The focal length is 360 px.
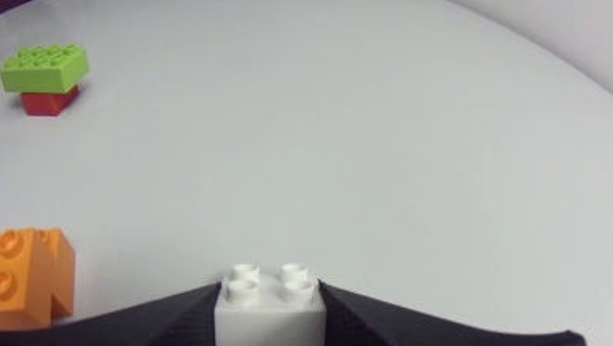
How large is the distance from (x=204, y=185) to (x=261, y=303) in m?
0.087

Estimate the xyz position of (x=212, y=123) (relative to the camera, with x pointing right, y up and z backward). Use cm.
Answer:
(-5.5, 3.0, -21.0)

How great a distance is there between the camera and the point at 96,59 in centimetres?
26.9

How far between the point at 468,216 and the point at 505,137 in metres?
0.099

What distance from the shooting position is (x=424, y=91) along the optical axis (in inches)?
10.57

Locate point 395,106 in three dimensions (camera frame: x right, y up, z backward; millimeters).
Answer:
(63, 47, -246)

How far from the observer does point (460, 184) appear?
19.3cm

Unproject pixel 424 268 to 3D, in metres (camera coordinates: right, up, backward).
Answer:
(0.052, -0.041, -0.150)

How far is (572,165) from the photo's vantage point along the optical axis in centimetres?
22.8

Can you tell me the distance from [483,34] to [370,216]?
0.395 m

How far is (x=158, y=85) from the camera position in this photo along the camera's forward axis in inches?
9.43

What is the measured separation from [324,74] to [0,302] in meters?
0.247

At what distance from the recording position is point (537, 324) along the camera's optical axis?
0.131m

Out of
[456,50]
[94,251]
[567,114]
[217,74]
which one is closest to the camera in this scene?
[94,251]

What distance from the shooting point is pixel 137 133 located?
0.648ft

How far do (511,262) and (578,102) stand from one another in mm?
300

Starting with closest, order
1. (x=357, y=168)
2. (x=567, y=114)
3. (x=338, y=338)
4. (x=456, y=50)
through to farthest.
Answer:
(x=338, y=338)
(x=357, y=168)
(x=567, y=114)
(x=456, y=50)

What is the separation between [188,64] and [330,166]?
0.151 m

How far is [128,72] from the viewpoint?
25.3 centimetres

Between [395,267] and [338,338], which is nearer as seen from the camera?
[338,338]

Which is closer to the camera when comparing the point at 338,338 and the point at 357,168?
the point at 338,338

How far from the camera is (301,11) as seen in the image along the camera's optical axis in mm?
379

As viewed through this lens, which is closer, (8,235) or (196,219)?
(8,235)
